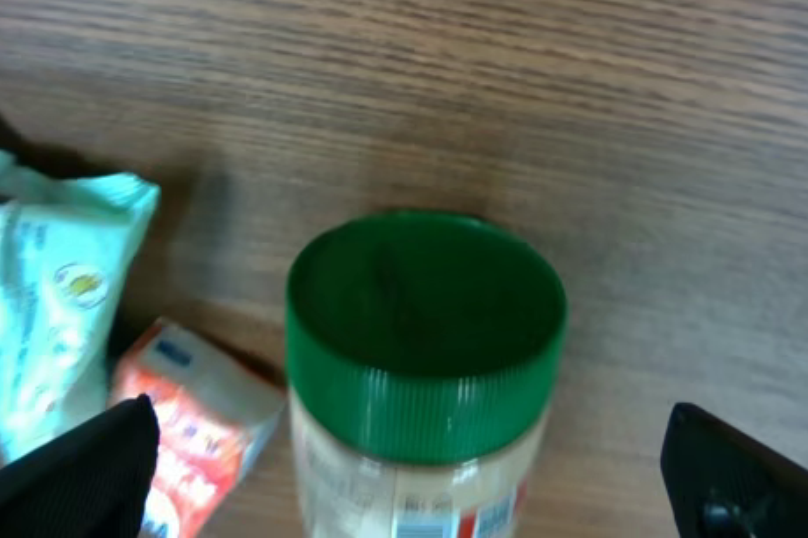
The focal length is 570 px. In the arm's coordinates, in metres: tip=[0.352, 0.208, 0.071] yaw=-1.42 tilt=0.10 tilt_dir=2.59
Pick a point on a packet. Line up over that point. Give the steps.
Packet: pixel (11, 241)
Going straight down, the gripper lands at: (416, 333)
Error right in the picture ~ -0.098 m
Error up in the picture ~ 0.006 m
Picture right, in the arm's axes = (cos(yaw), sin(yaw)) = (cos(-1.42), sin(-1.42)) = (0.150, -0.989)
Picture up, in the arm's axes = (-sin(yaw), cos(yaw)) = (0.989, 0.150)
Move = error right * picture right + error up * picture up = -0.098 * (0.150, -0.989) + 0.006 * (0.989, 0.150) = (-0.009, 0.098) m
New position = tip + move = (0.352, 0.208) + (-0.009, 0.098) = (0.343, 0.306) m
Distance to move = sqrt((-0.009)**2 + 0.098**2) = 0.098 m
Lined up already (within 0.02 m)? 0.098 >= 0.02, so no
